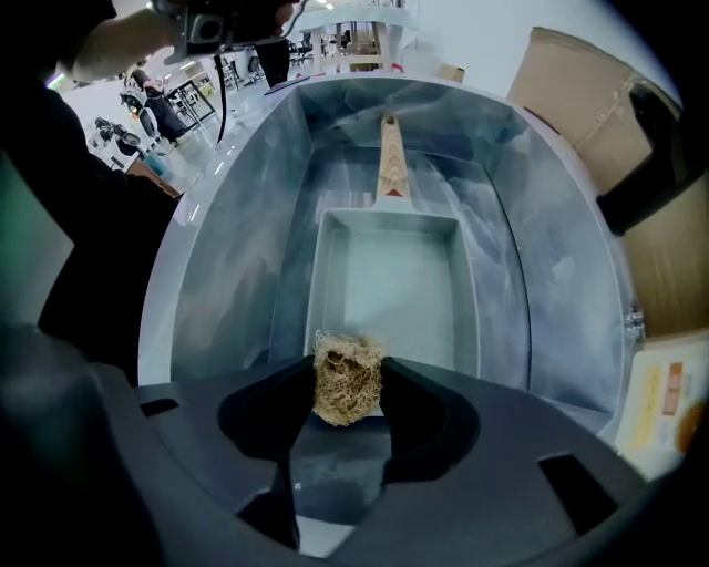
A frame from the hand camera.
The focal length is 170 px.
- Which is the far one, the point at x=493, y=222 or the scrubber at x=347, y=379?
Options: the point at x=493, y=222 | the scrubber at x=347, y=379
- the point at x=493, y=222
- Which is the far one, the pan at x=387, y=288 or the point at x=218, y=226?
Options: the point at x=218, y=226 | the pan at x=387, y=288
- the pan at x=387, y=288
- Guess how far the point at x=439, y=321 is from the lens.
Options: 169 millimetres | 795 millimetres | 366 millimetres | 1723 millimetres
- 169 millimetres
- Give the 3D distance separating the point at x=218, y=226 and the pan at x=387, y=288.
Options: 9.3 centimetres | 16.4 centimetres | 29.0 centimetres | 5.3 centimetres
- 16.4 centimetres
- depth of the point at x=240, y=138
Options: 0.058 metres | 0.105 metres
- 0.105 metres
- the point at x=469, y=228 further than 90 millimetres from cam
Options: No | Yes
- Yes
